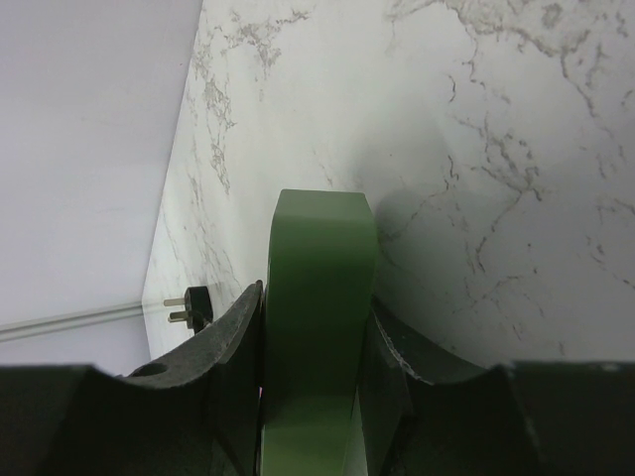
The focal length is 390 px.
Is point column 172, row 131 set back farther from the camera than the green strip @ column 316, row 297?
Yes

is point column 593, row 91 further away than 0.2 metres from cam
No

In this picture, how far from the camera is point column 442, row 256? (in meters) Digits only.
0.117

